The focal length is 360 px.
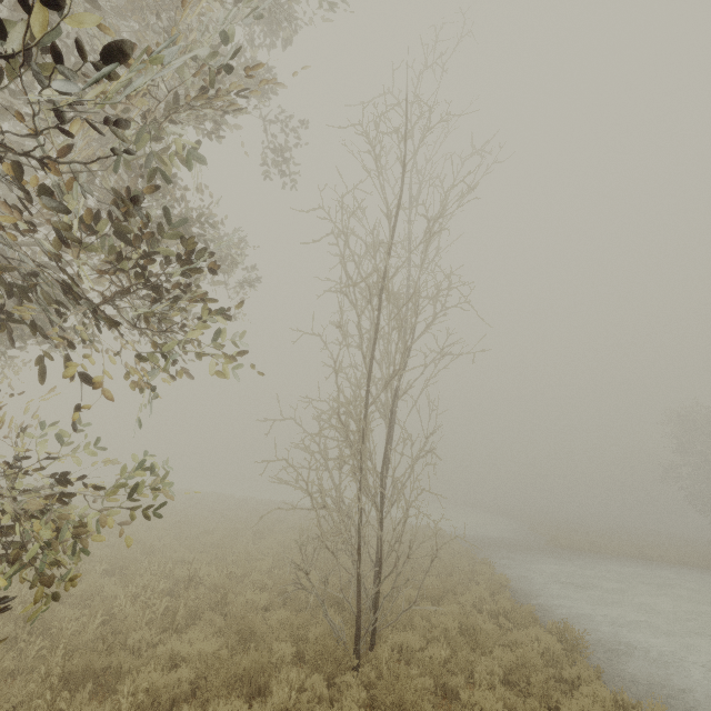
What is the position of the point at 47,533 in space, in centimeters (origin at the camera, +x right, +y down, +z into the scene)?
(-338, 195, 389)

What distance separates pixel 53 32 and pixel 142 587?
32.8 ft

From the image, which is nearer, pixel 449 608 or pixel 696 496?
pixel 449 608

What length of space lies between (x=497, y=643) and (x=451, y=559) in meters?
7.23

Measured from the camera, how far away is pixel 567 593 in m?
13.9

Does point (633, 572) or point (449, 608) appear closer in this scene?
point (449, 608)

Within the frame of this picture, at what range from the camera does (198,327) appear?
3789mm

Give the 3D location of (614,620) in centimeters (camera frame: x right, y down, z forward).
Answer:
(834, 852, 1143)

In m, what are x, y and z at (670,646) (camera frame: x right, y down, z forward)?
(8.72, 8.04, 9.84)

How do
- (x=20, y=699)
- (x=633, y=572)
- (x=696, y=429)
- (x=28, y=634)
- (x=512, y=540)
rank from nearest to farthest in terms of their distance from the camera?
(x=20, y=699)
(x=28, y=634)
(x=633, y=572)
(x=512, y=540)
(x=696, y=429)

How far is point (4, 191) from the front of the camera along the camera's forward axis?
915cm

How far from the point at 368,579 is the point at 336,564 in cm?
620

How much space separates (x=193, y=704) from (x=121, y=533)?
141 inches

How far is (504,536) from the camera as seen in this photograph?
2875 centimetres

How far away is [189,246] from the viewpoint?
10.5ft

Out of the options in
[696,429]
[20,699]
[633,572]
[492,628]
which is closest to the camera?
[20,699]

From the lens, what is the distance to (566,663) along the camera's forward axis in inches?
288

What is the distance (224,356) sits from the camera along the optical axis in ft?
13.0

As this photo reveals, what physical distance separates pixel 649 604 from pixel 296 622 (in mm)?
14589

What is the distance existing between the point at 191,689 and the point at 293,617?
2.66m

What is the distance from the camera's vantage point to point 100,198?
21.8 ft

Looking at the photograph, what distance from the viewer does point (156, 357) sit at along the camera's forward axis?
345cm

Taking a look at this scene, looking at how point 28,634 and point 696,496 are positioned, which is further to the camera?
point 696,496
